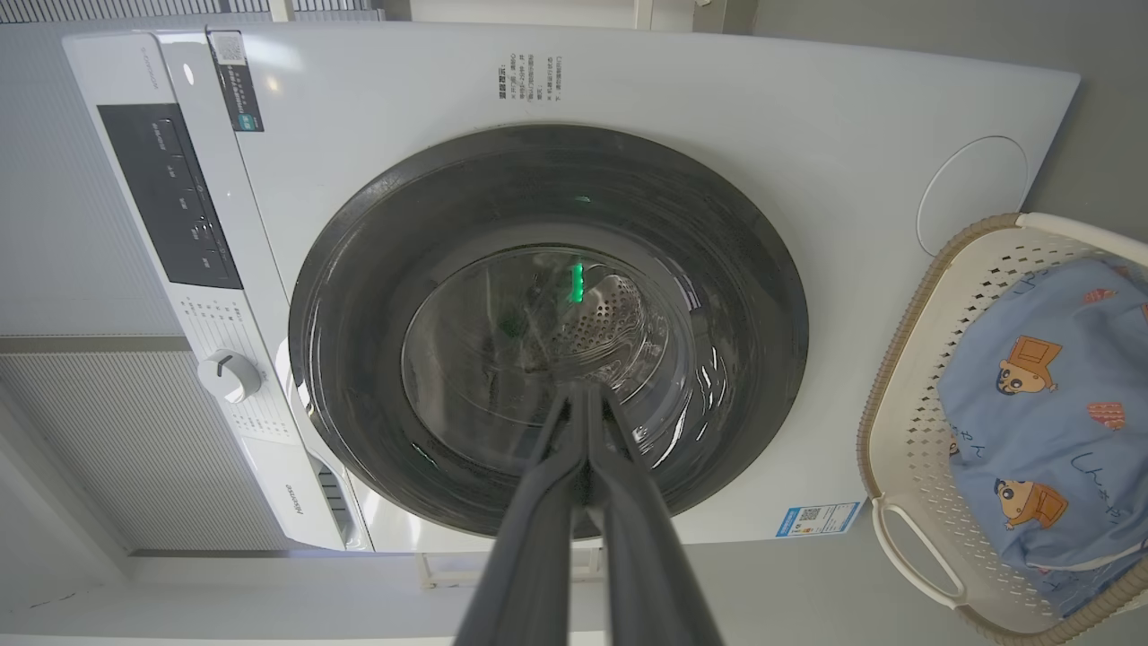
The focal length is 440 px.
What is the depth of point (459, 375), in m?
0.46
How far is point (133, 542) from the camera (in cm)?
163.6
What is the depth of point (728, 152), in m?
0.33
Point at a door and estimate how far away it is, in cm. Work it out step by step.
Position in the image: (358, 297)
Edge pixels: (291, 356), (802, 294)
Size in pixels = √((802 − 291)² + (356 − 294)²) = 515 px
Physical size ≈ 41.5 cm
Depth = focal length × physical size ÷ size in pixels = 440 × 41.5 ÷ 515 = 35.5 cm
